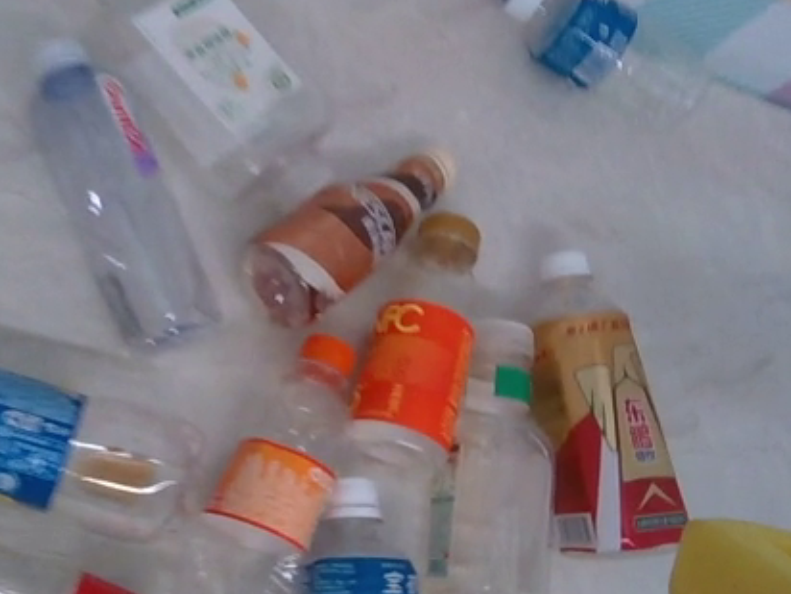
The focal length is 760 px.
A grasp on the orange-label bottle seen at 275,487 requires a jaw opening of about 2.0 in.
